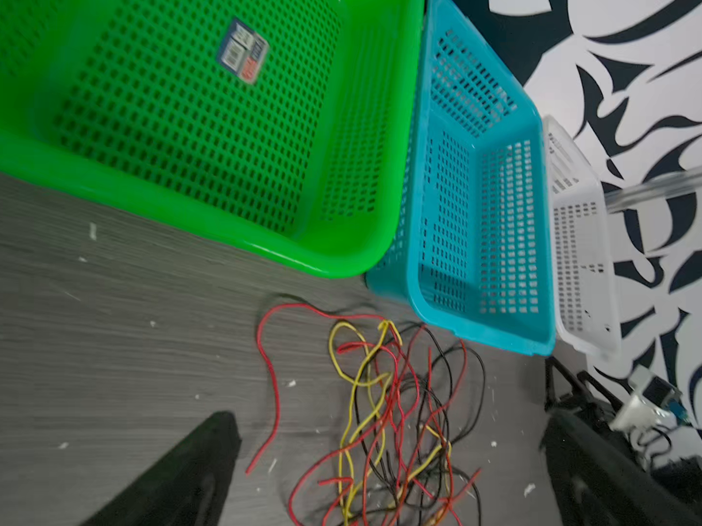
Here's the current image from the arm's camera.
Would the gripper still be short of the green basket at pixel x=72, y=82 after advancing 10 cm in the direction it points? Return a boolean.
True
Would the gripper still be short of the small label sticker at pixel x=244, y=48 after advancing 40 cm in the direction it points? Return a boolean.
False
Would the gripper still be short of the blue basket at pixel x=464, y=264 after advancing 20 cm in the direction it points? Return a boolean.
True
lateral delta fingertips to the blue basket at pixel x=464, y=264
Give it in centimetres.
About 11.6 cm right.
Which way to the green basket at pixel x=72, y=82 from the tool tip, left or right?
Left, no doubt.
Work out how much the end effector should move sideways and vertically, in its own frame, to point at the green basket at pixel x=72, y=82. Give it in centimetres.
To line the gripper up with the green basket at pixel x=72, y=82 in its own frame, it should move 20.3 cm left and 8.3 cm up.
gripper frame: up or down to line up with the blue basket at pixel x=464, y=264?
In the tool frame, pointing straight at the blue basket at pixel x=464, y=264 requires the gripper to move down.
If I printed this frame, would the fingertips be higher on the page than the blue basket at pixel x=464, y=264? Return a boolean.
False.
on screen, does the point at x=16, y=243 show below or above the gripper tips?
In the frame, the point at x=16, y=243 is above the gripper tips.
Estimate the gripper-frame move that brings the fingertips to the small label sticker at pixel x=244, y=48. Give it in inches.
The gripper should go 5.0 in left, 4.2 in up and 11.0 in forward.
